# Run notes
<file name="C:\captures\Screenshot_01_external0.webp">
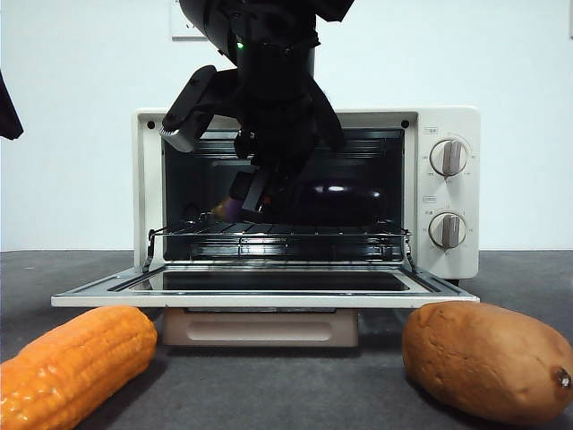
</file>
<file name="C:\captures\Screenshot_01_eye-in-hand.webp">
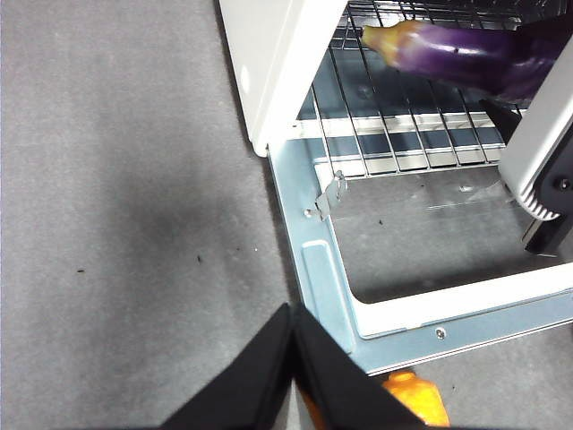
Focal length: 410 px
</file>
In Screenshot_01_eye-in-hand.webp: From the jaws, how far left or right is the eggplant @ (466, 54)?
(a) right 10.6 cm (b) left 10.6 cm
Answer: a
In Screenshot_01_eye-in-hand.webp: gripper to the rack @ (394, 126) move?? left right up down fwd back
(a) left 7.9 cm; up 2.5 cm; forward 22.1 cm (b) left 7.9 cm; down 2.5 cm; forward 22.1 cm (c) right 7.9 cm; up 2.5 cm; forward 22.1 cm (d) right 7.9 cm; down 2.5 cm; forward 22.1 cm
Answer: c
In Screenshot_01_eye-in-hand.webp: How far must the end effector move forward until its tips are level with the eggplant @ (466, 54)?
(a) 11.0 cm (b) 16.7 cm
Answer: b
